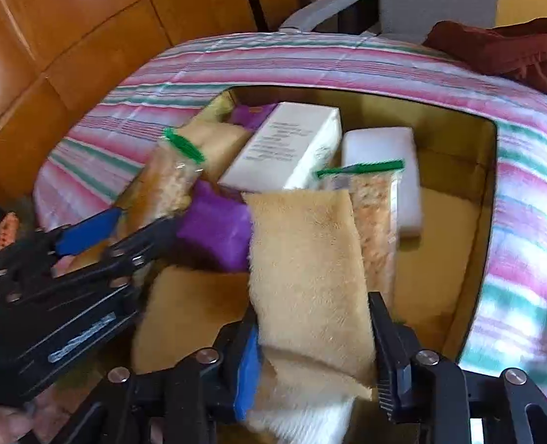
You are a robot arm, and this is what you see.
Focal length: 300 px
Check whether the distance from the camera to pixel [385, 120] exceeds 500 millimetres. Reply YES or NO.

NO.

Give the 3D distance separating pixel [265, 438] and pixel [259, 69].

The distance is about 447 millimetres.

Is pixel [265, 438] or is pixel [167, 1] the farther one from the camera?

That would be pixel [167, 1].

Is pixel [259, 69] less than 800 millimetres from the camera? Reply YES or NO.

YES.

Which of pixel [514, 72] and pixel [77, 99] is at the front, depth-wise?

Pretty sure it's pixel [514, 72].

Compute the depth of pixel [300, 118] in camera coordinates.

Maybe 223 millimetres.

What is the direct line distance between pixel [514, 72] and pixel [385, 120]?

199 millimetres or so.

